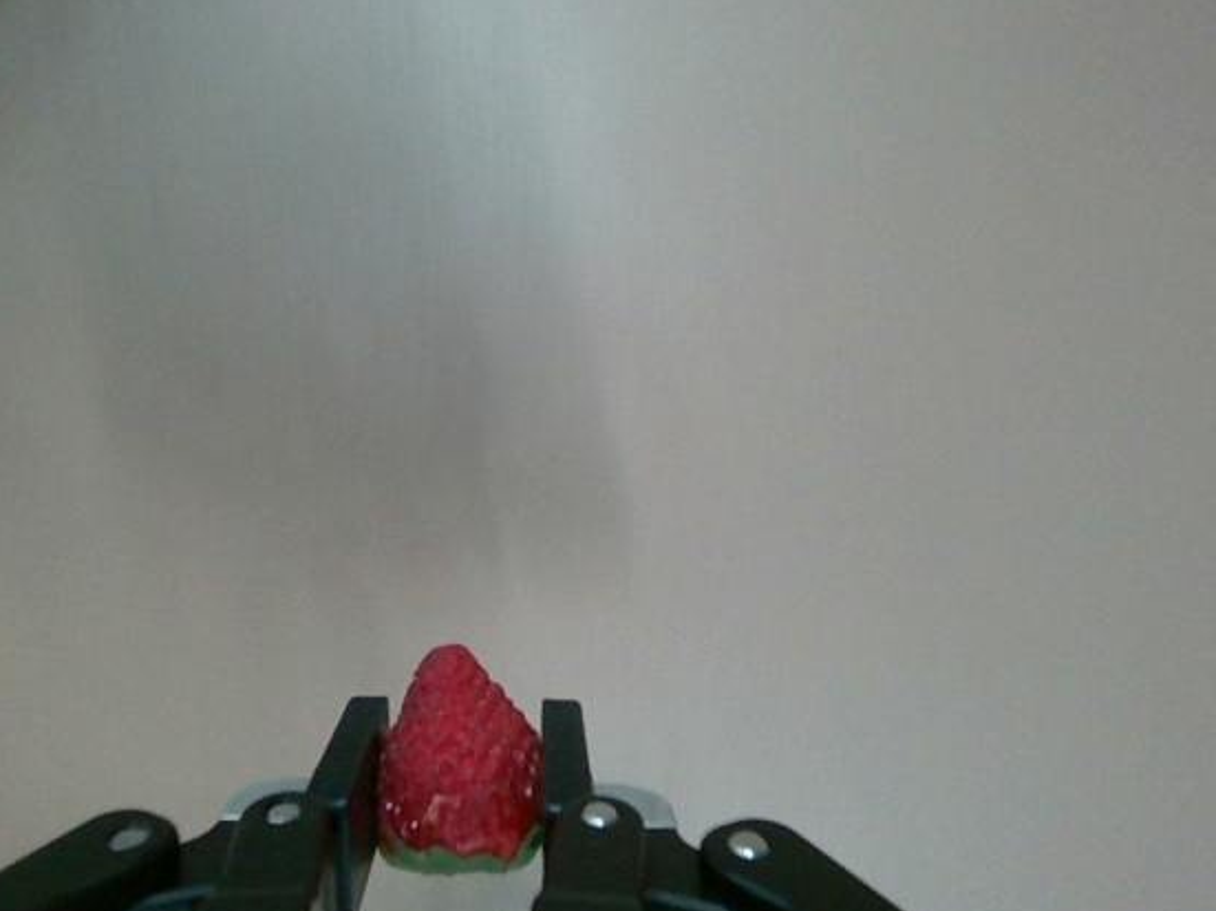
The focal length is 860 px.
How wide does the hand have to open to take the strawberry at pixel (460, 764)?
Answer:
1.0 in
